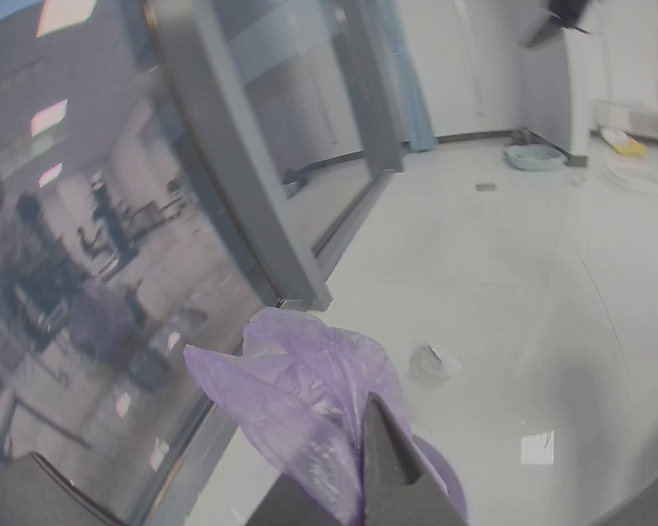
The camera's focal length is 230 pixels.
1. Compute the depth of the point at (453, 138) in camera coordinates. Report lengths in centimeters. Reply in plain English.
The range from the camera to the point at (453, 138) is 209.3 cm.
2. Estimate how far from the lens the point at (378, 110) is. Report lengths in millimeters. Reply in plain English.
The point at (378, 110) is at a depth of 1462 mm.
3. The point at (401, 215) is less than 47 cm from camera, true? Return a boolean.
false
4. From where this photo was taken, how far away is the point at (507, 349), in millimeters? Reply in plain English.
The camera sees the point at (507, 349) at a depth of 431 mm.
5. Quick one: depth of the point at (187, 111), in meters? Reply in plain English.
The estimated depth of the point at (187, 111) from the camera is 0.468 m.
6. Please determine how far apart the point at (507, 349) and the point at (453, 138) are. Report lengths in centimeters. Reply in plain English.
distance from the point at (507, 349) to the point at (453, 138) is roughly 241.6 cm
